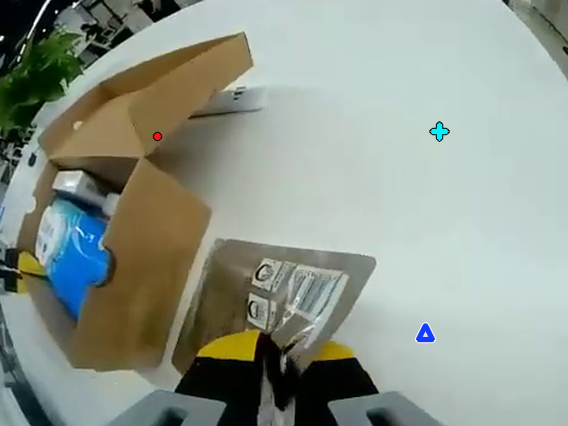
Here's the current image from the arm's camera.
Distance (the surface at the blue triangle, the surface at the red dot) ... 23.4 cm
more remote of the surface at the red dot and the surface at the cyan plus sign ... the surface at the cyan plus sign
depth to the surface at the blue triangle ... 14.2 cm
